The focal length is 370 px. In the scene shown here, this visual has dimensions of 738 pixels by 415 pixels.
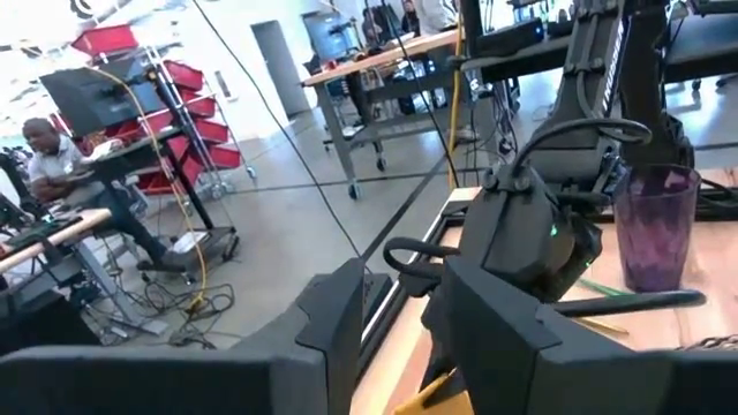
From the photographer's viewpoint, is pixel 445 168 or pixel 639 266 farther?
pixel 445 168

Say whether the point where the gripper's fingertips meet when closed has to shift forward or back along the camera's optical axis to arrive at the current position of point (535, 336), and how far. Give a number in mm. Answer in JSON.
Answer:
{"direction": "back", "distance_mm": 48}

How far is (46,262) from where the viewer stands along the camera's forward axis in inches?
73.57

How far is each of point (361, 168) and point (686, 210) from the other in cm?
336.5

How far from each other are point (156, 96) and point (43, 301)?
1454 millimetres

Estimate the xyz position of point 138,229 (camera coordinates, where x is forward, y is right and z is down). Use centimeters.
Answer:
(255.3, -160.4, 12.8)

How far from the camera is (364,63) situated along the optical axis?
8.061ft

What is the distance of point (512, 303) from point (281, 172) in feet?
14.529

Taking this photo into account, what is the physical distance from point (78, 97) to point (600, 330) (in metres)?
2.703

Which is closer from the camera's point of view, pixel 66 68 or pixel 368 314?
pixel 368 314

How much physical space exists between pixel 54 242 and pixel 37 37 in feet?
11.086

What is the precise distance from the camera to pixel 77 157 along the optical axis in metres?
2.409

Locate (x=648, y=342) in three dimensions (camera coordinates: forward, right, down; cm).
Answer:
(43.1, 32.3, 15.4)

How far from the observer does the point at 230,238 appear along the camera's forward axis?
113.62 inches

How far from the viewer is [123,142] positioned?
7.919 feet

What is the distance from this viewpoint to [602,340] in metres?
0.060

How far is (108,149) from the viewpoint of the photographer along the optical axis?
2.294 m

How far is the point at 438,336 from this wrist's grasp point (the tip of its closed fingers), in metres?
0.254

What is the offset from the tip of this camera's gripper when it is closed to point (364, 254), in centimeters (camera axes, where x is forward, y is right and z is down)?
(215.3, -5.2, 23.9)

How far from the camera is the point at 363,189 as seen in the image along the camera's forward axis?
3.250m

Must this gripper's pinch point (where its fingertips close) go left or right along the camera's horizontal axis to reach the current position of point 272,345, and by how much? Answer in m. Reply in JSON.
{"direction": "left", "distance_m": 0.026}

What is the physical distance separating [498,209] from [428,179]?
2.780 m

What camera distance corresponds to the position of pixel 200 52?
4810 mm

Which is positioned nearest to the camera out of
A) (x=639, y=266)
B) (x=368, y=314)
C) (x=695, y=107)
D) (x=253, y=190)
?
(x=639, y=266)

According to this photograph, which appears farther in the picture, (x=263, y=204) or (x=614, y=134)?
(x=263, y=204)

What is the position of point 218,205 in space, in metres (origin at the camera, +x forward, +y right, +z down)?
(3.972, -1.634, -0.060)

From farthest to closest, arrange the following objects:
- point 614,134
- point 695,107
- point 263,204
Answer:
point 263,204, point 695,107, point 614,134
